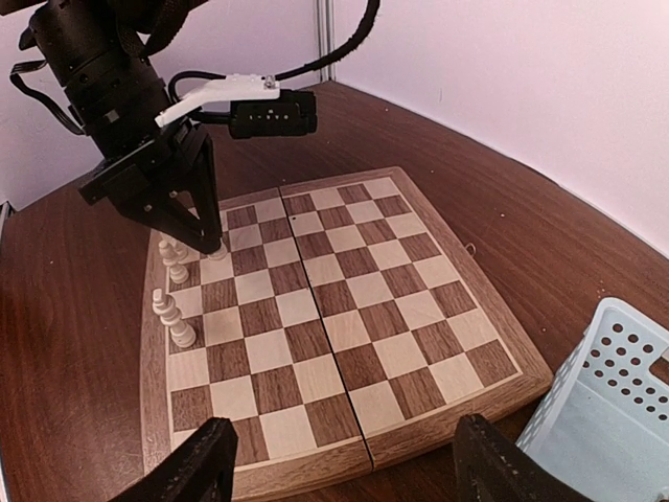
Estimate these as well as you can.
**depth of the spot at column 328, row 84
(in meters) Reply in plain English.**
Along the camera's viewing axis, the spot at column 328, row 84 is 0.691 meters out.

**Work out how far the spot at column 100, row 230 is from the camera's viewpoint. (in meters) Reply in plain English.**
The spot at column 100, row 230 is at a depth of 0.375 meters.

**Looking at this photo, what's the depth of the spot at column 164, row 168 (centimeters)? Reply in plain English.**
The z-distance from the camera to the spot at column 164, row 168 is 17.7 centimeters.

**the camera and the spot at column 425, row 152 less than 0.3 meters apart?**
no

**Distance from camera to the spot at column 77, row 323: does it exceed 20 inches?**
no

